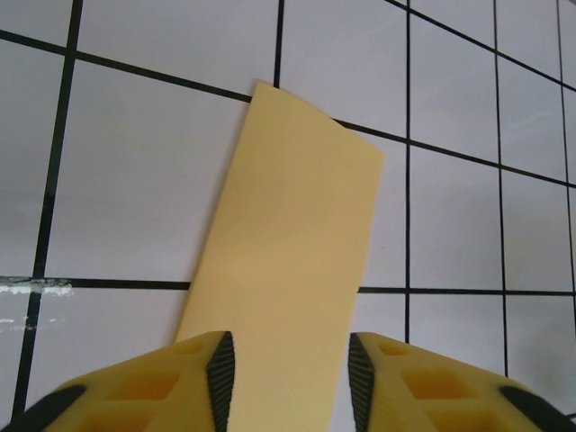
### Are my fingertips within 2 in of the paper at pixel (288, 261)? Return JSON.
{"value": false}

